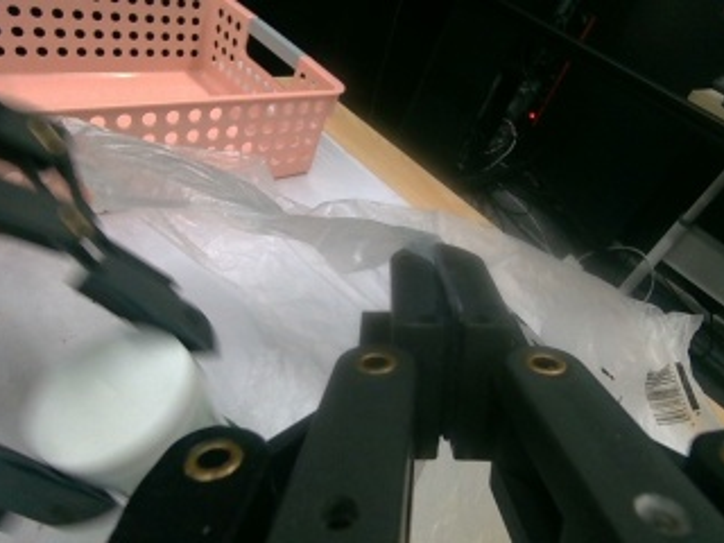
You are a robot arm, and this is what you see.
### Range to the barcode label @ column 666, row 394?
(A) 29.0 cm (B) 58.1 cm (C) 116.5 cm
A

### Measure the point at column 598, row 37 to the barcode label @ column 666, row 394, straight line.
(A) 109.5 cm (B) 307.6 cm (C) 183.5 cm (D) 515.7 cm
C

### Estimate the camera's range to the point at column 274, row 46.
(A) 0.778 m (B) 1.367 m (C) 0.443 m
C

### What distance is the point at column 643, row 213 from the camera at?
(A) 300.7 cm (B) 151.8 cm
B

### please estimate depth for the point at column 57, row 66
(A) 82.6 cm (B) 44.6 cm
B

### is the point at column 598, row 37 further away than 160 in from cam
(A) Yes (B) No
B

